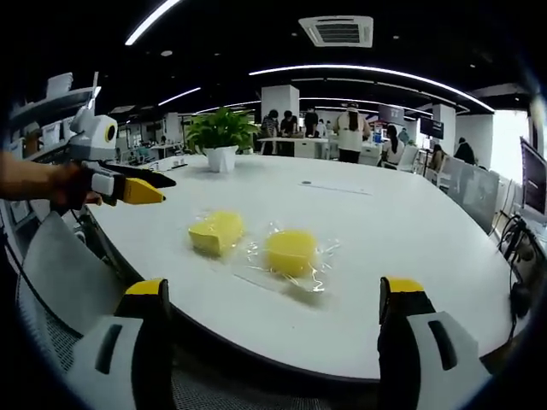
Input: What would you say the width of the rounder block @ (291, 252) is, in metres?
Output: 0.07 metres.
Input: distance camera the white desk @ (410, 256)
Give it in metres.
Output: 0.26 metres.
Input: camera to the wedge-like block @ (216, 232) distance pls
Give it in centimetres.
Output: 30 centimetres.
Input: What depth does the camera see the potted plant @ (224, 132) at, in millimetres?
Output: 773 millimetres.
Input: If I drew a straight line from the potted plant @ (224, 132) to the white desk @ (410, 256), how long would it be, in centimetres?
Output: 83 centimetres.
